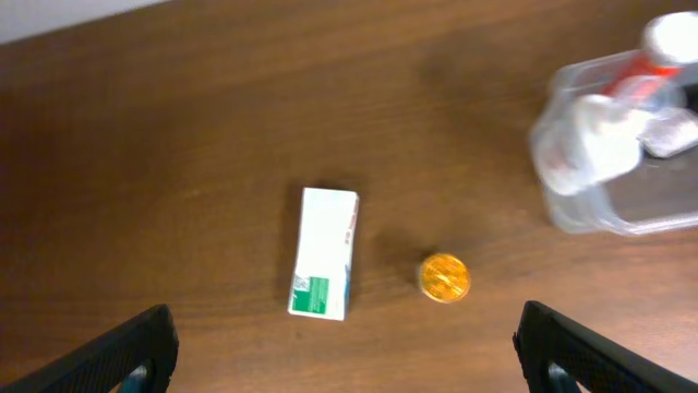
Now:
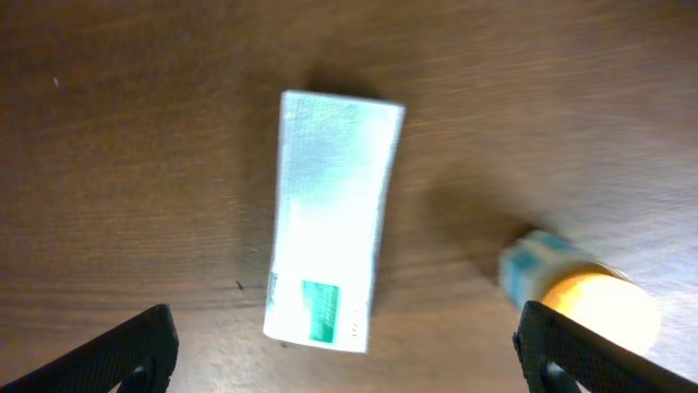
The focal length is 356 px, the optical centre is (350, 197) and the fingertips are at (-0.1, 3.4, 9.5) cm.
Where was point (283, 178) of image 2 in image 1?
[302, 230]
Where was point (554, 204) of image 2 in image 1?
[440, 240]
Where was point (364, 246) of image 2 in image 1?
[341, 256]
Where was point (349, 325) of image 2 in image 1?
[334, 302]
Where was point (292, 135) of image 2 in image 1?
[307, 206]
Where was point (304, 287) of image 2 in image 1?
[310, 280]
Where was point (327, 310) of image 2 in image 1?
[322, 293]
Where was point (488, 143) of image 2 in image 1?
[401, 212]
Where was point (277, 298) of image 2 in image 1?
[296, 289]
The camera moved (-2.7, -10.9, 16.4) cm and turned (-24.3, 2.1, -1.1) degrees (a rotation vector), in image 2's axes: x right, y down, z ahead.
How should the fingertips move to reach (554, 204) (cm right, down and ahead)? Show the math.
In image 1: (440, 240)
Lens distortion: small
Corrected for the turn = (440, 240) rotated by (24.3, -2.1, 1.1) degrees = (430, 87)
Parallax in x = 430 - 554 = -124 px
Pixels from centre = 430 - 350 = 80 px
Depth = (focal length · move right - pixels from centre · move ahead) / parallax = (356 · (-2.7) - 80 · 16.4) / (-124) = (-961.2 - 1312) / (-124) = -2273.2 / (-124) = 18.3 cm
Right of the camera = (x - centre x) · depth / focal length = (554 - 350) · 18.3 / 356 = 10.5 cm
Down from the camera = (y - centre y) · depth / focal length = (204 - 197) · 18.3 / 356 = 0.4 cm
From the fingertips = (right, down, depth) - fingertips = (10.5, 0.4, 18.3) - (-0.1, 3.4, 9.5) = (10.6, -3.0, 8.8) cm
Would the fingertips close on that exact spot? no
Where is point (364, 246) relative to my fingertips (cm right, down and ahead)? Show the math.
In image 1: (341, 256)
Lens distortion: small
Corrected for the turn = (341, 256) rotated by (24.3, -2.1, 1.1) degrees = (328, 102)
Parallax in y = 102 - 246 = -144 px
Pixels from centre = 102 - 197 = -95 px
Depth = (focal length · move down - pixels from centre · move ahead) / parallax = (356 · (-10.9) - (-95) · 16.4) / (-144) = (-3880.4 - (-1558)) / (-144) = -2322.4 / (-144) = 16.1 cm
Right of the camera = (x - centre x) · depth / focal length = (364 - 350) · 16.1 / 356 = 0.6 cm
Down from the camera = (y - centre y) · depth / focal length = (246 - 197) · 16.1 / 356 = 2.2 cm
From the fingertips = (right, down, depth) - fingertips = (0.6, 2.2, 16.1) - (-0.1, 3.4, 9.5) = (0.7, -1.2, 6.6) cm
Would the fingertips close on that exact spot? no
